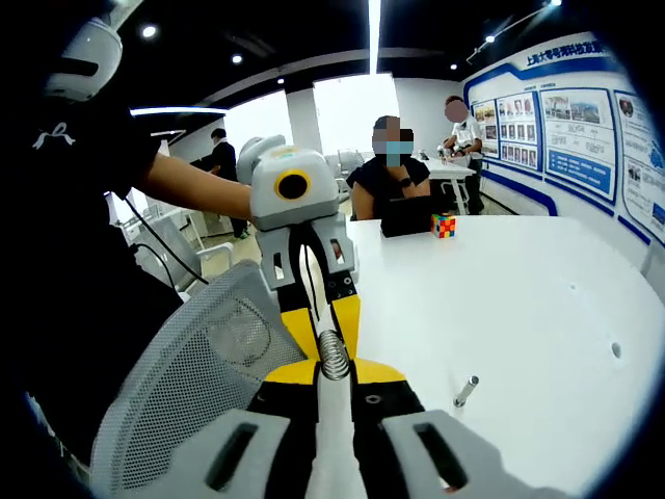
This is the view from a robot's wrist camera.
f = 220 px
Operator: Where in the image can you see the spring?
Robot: <333, 356>
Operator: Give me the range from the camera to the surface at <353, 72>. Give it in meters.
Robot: ~3.30 meters
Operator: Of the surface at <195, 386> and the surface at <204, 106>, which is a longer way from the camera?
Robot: the surface at <204, 106>
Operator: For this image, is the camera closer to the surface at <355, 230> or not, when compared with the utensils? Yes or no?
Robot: not in the image
